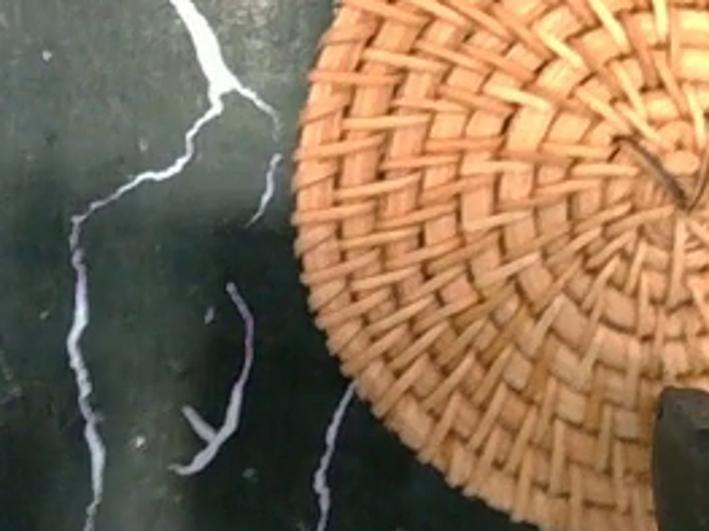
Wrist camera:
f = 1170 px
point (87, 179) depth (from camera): 15.4 cm
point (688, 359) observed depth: 14.9 cm
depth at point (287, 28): 14.9 cm
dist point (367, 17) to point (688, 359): 6.0 cm
